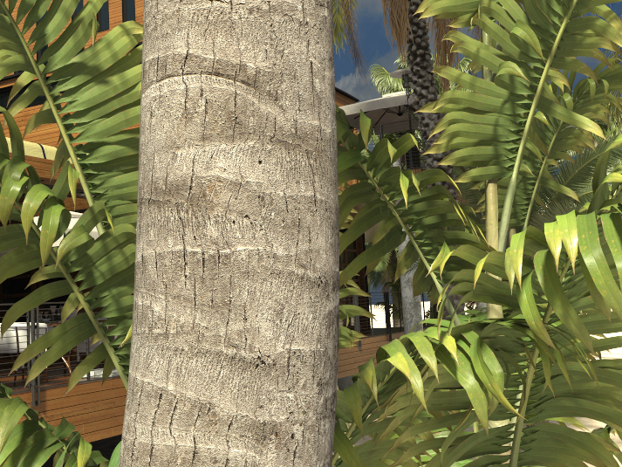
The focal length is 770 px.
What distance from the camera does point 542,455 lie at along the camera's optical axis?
2868 mm

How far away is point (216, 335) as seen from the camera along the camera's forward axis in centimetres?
135

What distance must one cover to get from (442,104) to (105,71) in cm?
132

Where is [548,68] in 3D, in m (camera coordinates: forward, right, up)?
(3.21, 1.00, 0.69)

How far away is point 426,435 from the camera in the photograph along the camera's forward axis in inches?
116

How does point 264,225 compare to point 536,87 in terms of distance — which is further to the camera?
point 536,87

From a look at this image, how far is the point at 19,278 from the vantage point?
63.9 feet

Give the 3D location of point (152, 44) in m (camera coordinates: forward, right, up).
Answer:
(1.49, -0.31, 0.37)

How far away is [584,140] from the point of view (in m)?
5.71

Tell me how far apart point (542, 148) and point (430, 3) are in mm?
874

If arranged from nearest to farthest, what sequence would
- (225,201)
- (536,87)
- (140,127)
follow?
1. (225,201)
2. (140,127)
3. (536,87)

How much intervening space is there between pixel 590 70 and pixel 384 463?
2.00 m

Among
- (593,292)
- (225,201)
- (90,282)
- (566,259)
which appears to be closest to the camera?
(225,201)

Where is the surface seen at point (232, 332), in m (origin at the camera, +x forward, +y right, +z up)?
(1.35, -0.14, -0.17)

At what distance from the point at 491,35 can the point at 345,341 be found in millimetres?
2655

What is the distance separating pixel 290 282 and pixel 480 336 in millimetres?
1086

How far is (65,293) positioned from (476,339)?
157 centimetres

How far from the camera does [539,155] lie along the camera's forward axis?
17.1 feet

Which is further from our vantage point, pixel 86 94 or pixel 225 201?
pixel 86 94

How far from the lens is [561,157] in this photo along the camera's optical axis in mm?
5820

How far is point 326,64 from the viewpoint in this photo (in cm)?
153

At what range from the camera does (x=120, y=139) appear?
116 inches

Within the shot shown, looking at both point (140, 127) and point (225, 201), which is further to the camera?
point (140, 127)
